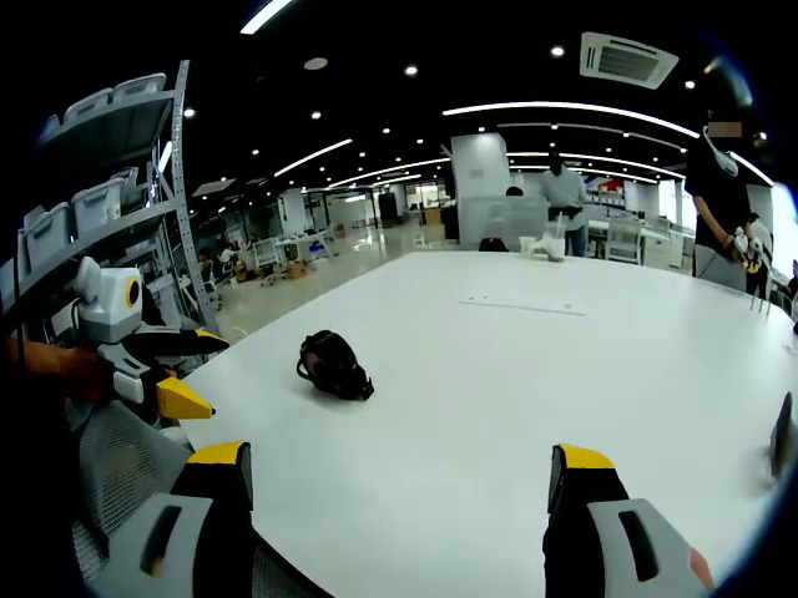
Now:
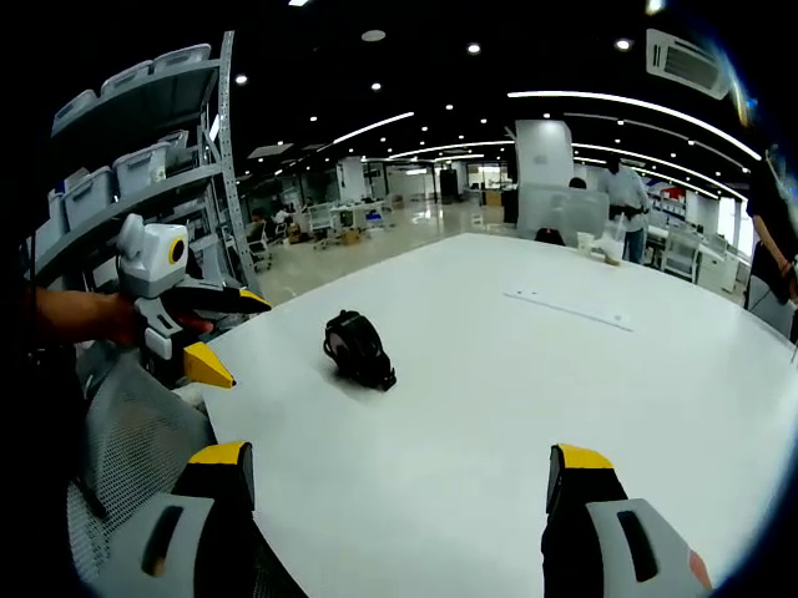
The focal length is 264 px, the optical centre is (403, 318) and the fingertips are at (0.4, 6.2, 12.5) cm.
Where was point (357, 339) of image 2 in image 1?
[333, 354]
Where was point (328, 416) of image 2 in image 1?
[312, 432]
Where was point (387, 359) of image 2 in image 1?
[362, 370]
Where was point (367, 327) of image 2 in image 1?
[340, 342]
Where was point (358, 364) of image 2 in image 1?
[336, 377]
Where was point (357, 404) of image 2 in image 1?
[339, 417]
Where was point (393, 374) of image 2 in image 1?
[370, 383]
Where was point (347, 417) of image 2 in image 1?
[331, 432]
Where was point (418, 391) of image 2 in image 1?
[396, 400]
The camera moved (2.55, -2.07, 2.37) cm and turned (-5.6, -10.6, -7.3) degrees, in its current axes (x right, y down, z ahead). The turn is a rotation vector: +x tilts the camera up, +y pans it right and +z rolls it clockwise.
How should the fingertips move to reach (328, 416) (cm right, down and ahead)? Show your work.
Same point in image 1: (312, 432)
Lens distortion: too large to triangulate
Depth by eye ≈ 29.3 cm
Right of the camera ≈ -9.0 cm
Down from the camera ≈ 11.8 cm
From the fingertips = (right, down, depth) - fingertips = (-9.0, 11.8, 29.3) - (0.4, 6.2, 12.5) = (-9.4, 5.6, 16.8) cm
Is that point where the fingertips would close? no
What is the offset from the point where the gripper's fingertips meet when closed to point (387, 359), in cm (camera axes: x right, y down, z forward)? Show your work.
Same point in image 1: (362, 370)
Lens distortion: small
Without the rotation = (362, 370) rotated by (5.6, 10.6, 7.3) degrees = (407, 341)
Parallax in x = 407 - 387 = 20 px
Pixels from centre = 407 - 403 = 4 px
Depth = (focal length * move right - pixels from centre * move ahead) / parallax = (264 * 2.55 - 4 * 2.37) / 20 = (673.2 - 9.48) / 20 = 663.72 / 20 = 33.2 cm
Right of the camera = (x - centre x) * depth / focal length = (387 - 403) * 33.2 / 264 = -2.0 cm
Down from the camera = (y - centre y) * depth / focal length = (359 - 318) * 33.2 / 264 = 5.2 cm
From the fingertips = (right, down, depth) - fingertips = (-2.0, 5.2, 33.2) - (0.4, 6.2, 12.5) = (-2.4, -1.0, 20.7) cm
Is that point where the fingertips would close? no
